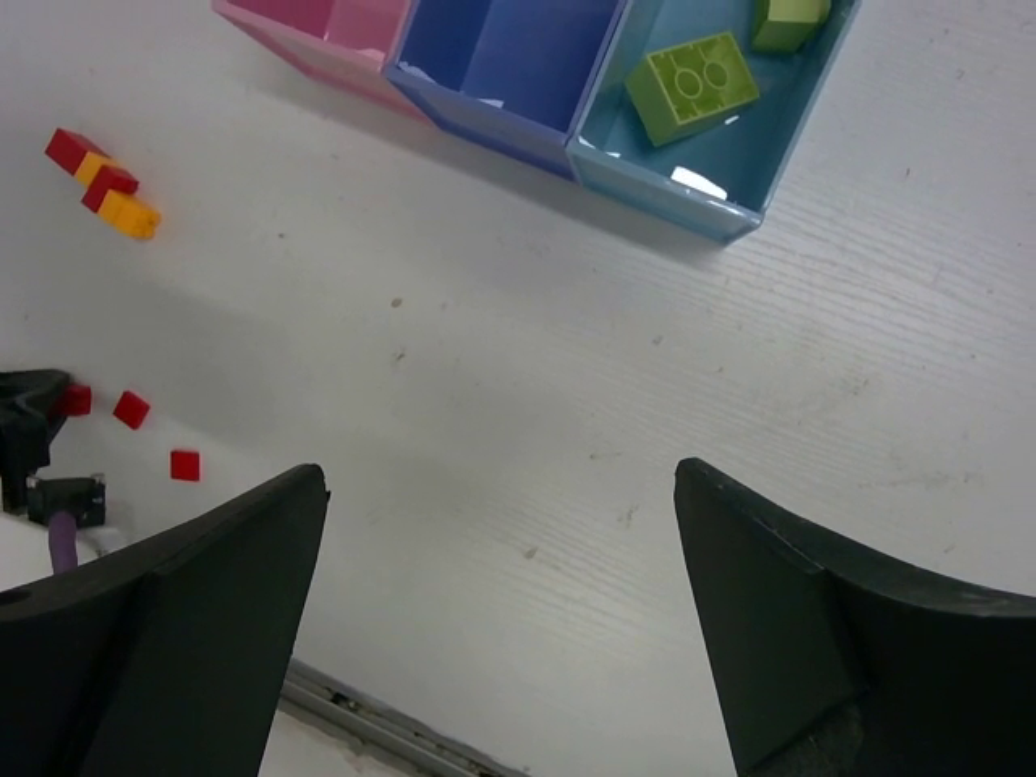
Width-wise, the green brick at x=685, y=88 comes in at 1.4 inches.
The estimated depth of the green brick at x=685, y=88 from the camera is 10.5 inches.
